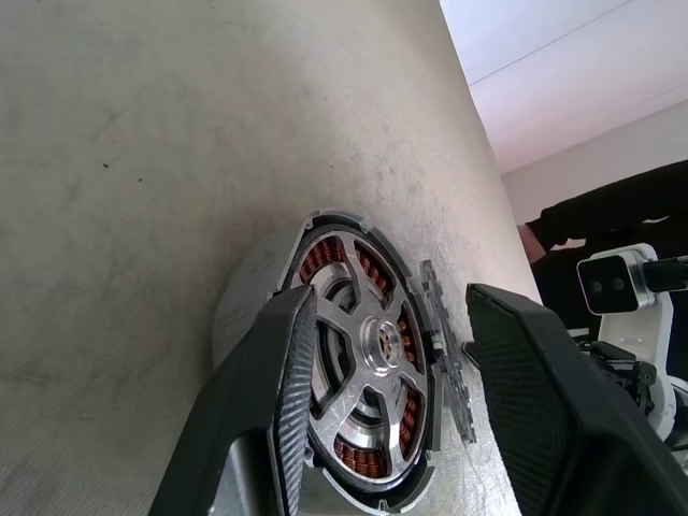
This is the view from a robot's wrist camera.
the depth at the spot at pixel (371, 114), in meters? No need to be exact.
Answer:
The spot at pixel (371, 114) appears at a camera distance of 0.26 meters.
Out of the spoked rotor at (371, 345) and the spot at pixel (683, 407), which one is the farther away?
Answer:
Of the spoked rotor at (371, 345) and the spot at pixel (683, 407), the more remote from the camera is the spot at pixel (683, 407).
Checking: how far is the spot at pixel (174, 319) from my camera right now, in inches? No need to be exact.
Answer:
Relative to the camera, the spot at pixel (174, 319) sits at a depth of 4 inches.
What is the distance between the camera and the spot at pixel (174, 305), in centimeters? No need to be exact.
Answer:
The spot at pixel (174, 305) has a depth from the camera of 10 centimeters.
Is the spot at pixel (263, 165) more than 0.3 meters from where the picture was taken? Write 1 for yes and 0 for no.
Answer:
0
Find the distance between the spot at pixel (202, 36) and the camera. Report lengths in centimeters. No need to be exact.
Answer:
The camera sees the spot at pixel (202, 36) at a depth of 15 centimeters.
